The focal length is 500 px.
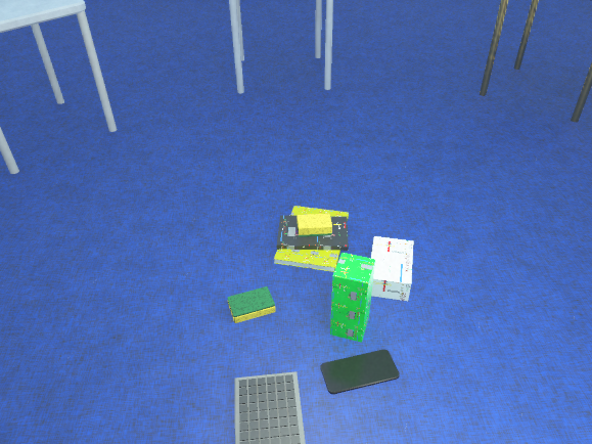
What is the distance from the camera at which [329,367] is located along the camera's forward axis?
1047 mm

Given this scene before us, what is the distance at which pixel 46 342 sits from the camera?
3.691 feet

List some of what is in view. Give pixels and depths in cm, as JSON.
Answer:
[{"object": "book", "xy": [312, 242], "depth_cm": 133.2}, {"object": "box", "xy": [352, 296], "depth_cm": 102.7}]

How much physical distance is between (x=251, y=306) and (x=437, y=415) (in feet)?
1.54

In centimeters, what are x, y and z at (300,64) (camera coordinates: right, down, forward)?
(2.0, -75.9, 241.0)

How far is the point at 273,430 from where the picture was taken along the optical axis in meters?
0.93

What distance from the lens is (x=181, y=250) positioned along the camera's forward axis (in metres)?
1.36

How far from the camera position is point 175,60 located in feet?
8.10

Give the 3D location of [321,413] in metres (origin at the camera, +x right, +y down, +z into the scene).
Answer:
(0.051, 0.379, 0.973)

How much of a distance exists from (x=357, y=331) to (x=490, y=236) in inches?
21.49

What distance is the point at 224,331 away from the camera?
1.14 metres

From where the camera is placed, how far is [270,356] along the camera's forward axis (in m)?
1.08

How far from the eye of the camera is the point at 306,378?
3.405 ft

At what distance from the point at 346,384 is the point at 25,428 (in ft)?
2.08

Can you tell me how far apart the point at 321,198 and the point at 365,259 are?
52.2 cm
